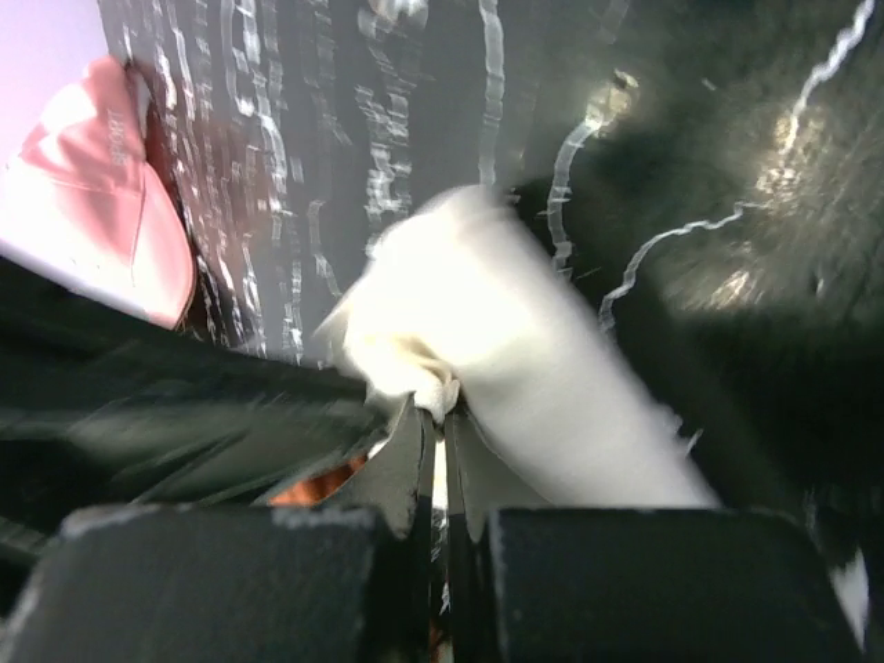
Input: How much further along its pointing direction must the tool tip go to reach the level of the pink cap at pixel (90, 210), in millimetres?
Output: 291mm
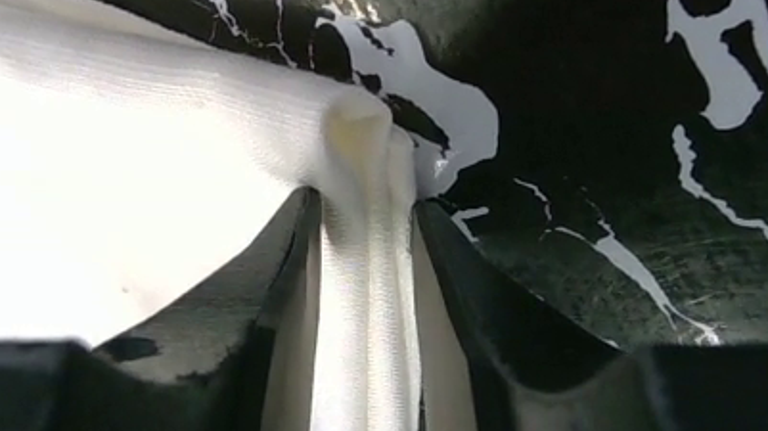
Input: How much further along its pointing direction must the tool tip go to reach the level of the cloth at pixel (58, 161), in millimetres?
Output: 33mm
